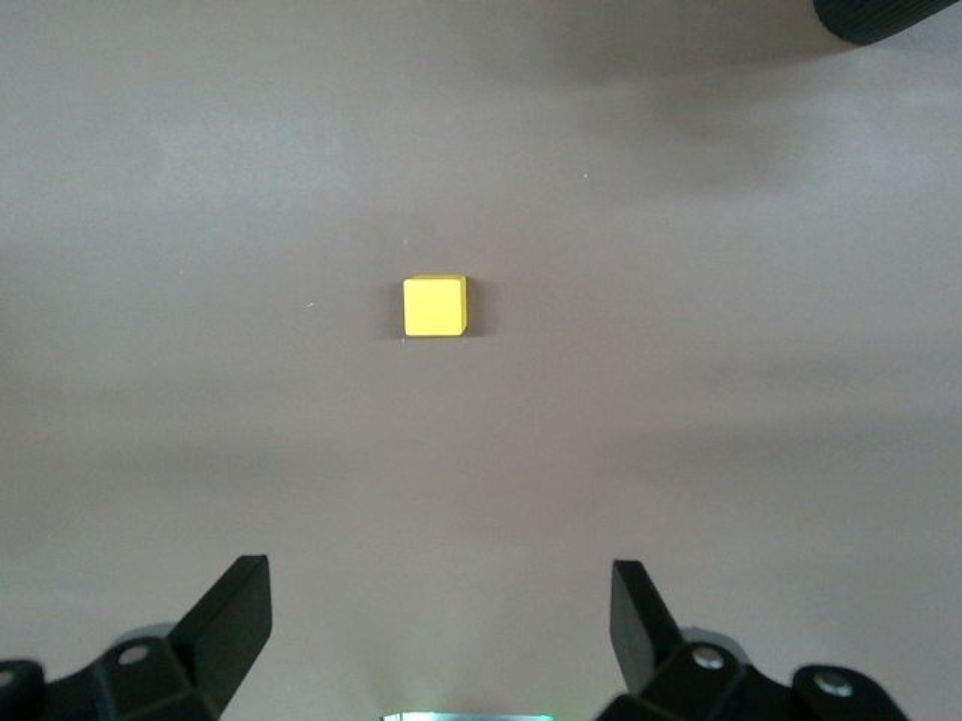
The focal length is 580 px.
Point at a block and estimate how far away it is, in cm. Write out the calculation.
Position in the image: (435, 307)
Edges: (403, 306), (468, 306)
Size in the image = 468 − 403 = 65 px
True size ≈ 5.6 cm
Distance = focal length × true size / size in the image = 580 × 5.6 / 65 = 50.0 cm
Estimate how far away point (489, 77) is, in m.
0.504
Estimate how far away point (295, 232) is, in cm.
54.6
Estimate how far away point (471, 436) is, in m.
0.580
